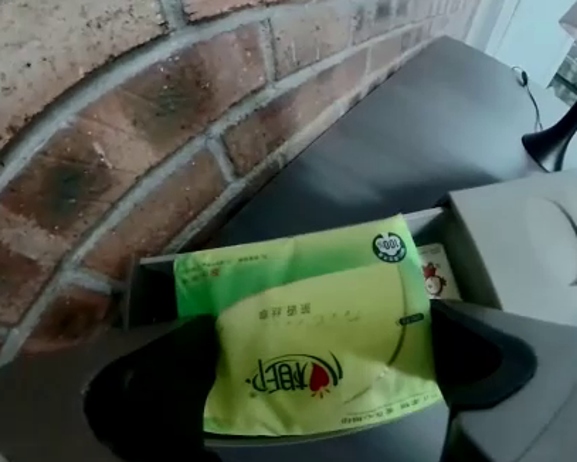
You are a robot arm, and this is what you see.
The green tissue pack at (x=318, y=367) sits 9.9 centimetres from the camera.
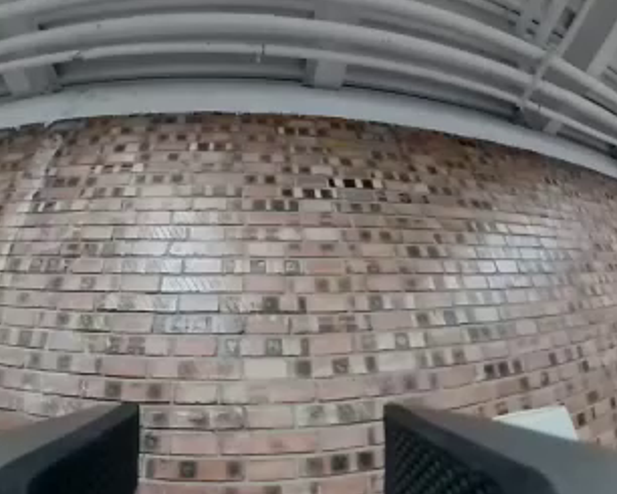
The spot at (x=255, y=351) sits 74.9 centimetres from the camera.
